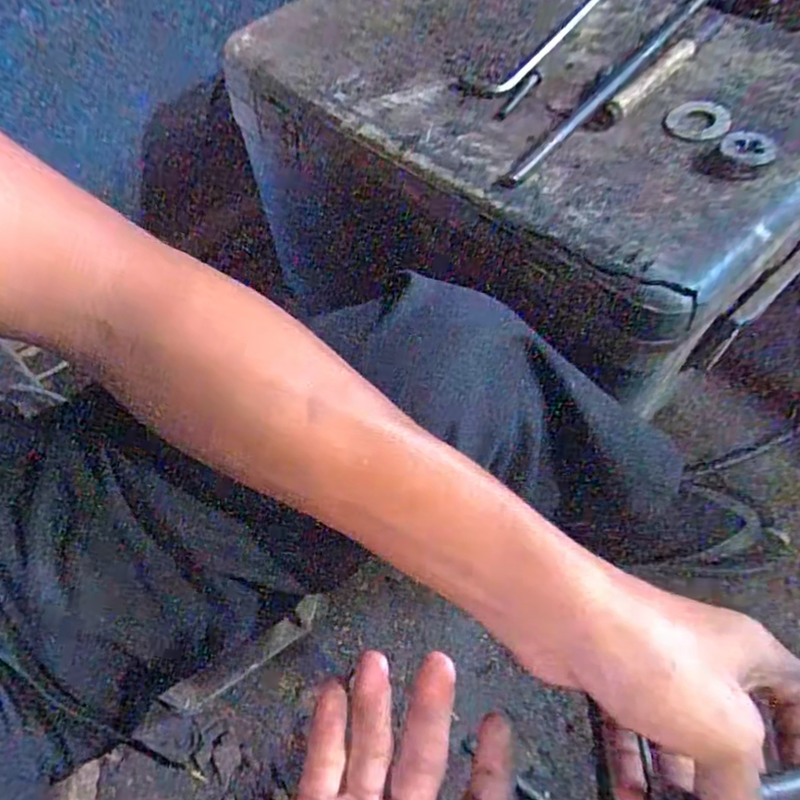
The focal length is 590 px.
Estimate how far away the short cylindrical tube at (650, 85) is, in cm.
46.1
